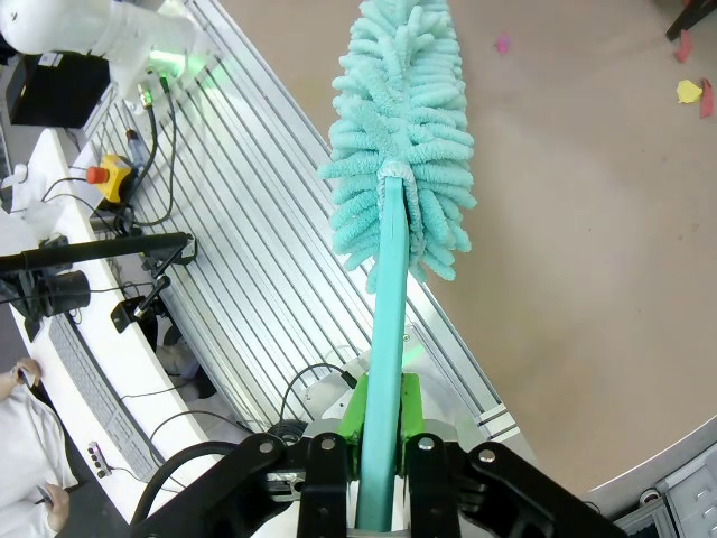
(1) Any idea how far the spot at pixel (579,480) is from the spot at pixel (632,95), in cm? Just the number.
Solution: 43
(2) How far away from the viewer does the spot at pixel (579,480) sit, in cm? Just the number.
Solution: 39
(3) The spot at pixel (500,42) is how far from the spot at pixel (383,24), in cm? Just the number.
Solution: 26
(4) The spot at pixel (490,50) — depth, in cm? Just the number.
Solution: 35
